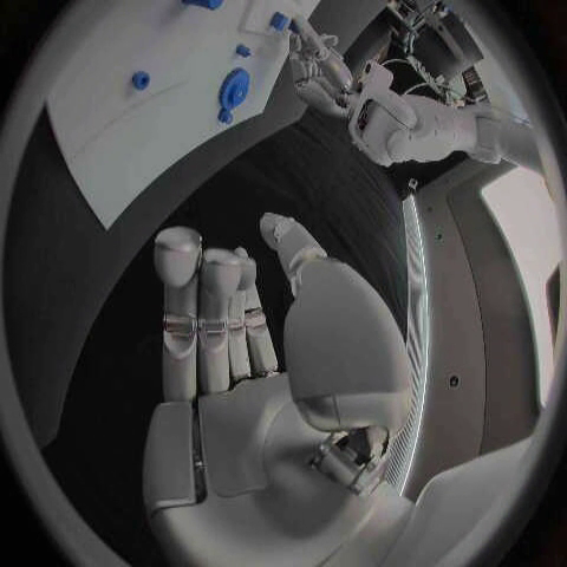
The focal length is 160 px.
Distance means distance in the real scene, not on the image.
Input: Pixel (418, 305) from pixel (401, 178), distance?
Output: ~1.617 metres
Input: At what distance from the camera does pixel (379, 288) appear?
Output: ~1.097 metres
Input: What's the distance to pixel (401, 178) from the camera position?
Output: ~1.850 metres
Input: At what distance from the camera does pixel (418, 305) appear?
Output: ~1.318 metres
